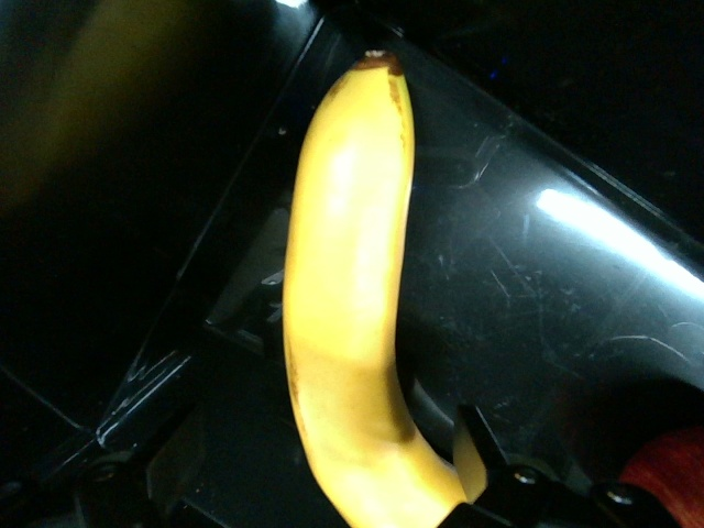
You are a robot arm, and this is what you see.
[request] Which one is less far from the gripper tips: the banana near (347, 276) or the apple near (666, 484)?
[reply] The banana
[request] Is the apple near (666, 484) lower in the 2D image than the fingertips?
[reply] Yes
